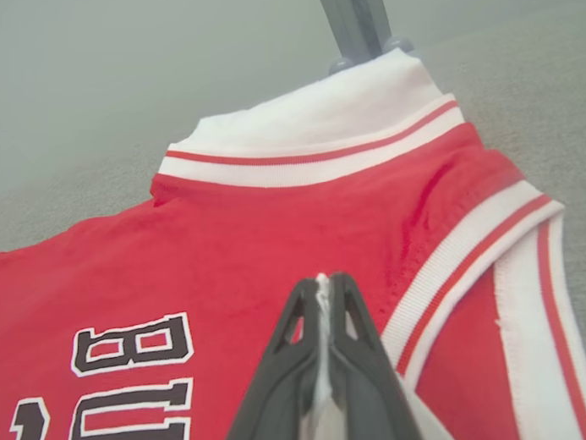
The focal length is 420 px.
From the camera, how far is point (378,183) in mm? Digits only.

176

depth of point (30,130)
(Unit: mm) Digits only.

773

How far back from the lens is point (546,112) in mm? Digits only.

180

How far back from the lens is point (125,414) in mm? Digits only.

163

